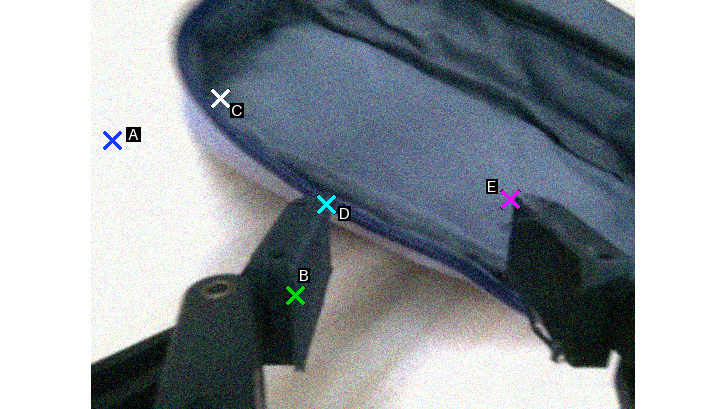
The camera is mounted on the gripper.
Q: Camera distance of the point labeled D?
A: 97 mm
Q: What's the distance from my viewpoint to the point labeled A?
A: 161 mm
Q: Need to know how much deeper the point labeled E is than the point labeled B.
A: 104 mm
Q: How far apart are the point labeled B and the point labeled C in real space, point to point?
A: 131 mm
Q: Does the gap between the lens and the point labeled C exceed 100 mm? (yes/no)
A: yes
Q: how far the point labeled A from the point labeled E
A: 177 mm
